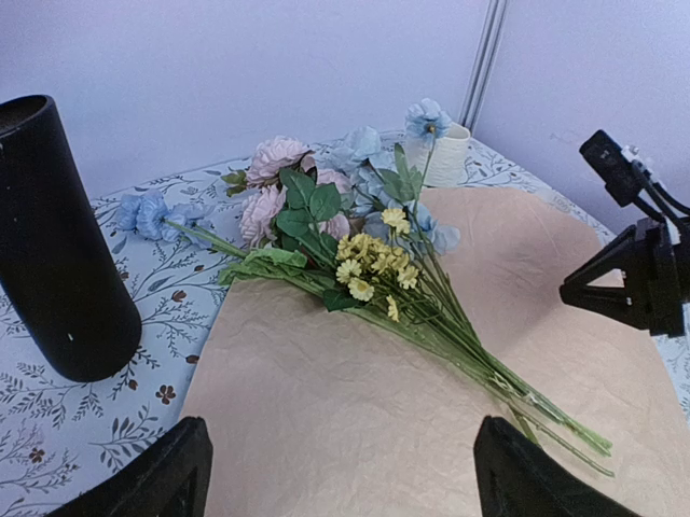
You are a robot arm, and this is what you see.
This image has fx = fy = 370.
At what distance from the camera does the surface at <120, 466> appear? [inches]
8.0
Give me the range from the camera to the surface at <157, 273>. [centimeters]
34.8
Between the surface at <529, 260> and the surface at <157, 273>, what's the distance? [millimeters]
444
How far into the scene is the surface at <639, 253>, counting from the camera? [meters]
0.191
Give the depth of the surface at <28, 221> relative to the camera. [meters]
0.152
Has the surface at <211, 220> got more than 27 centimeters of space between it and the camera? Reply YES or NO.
YES
